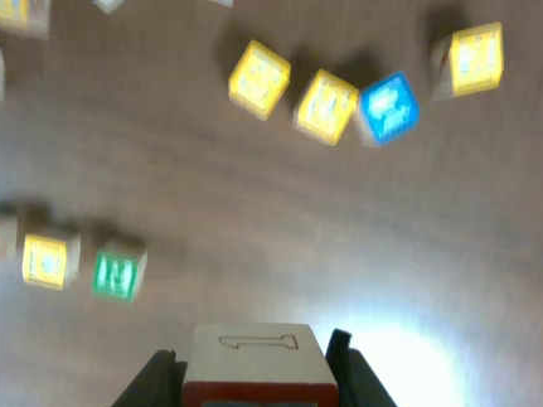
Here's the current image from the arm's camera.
Tell me the distance from the viewpoint to the block @ <258, 383>. Use a full sentence.

Seen from the camera, the block @ <258, 383> lies at a depth of 7.3 centimetres.

depth of the blue cube @ <387, 114>
Use a full sentence.

The blue cube @ <387, 114> has a depth from the camera of 26.7 centimetres.

How far does the yellow cube @ <326, 108> lie from the point of view of this shot? Use a full sentence.

The yellow cube @ <326, 108> has a depth from the camera of 26.8 centimetres.

For a 1 centimetre opening, is the yellow cube @ <326, 108> narrow enough?

nope

